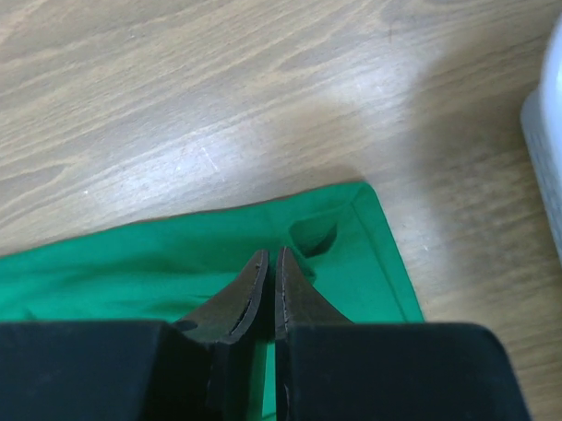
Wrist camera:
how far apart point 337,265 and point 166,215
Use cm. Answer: Approx. 10.8 centimeters
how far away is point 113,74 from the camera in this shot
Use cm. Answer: Approx. 20.9 centimeters
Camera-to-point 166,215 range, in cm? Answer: Approx. 22.4 centimeters
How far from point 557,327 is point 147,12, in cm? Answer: Approx. 29.5 centimeters
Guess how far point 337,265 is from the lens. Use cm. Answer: Approx. 21.6 centimeters
